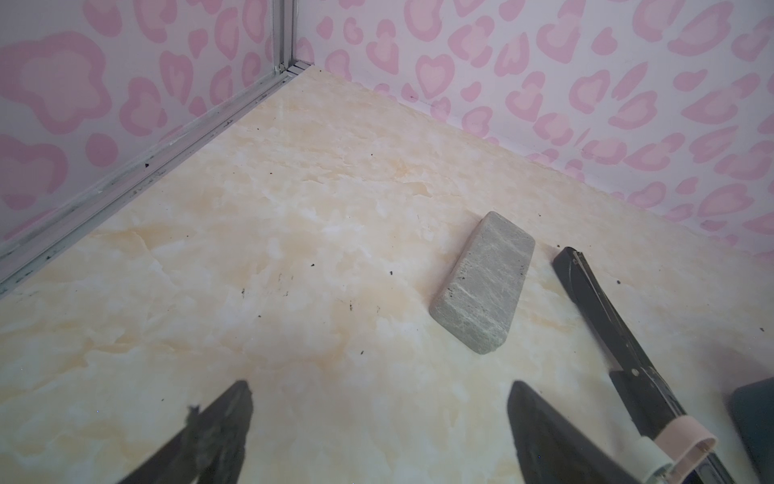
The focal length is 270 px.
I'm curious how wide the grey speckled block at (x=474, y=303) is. The grey speckled block at (x=474, y=303): about 6.9 centimetres.
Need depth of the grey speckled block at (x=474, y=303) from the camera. 24.9 centimetres.
